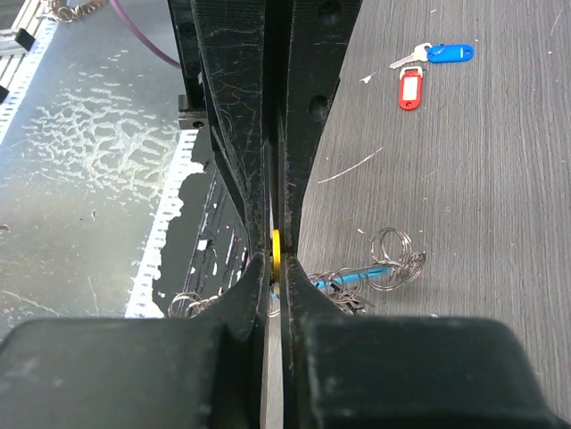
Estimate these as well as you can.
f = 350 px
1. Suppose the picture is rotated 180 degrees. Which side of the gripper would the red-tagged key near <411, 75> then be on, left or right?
Left
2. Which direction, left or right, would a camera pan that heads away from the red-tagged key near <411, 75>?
Left
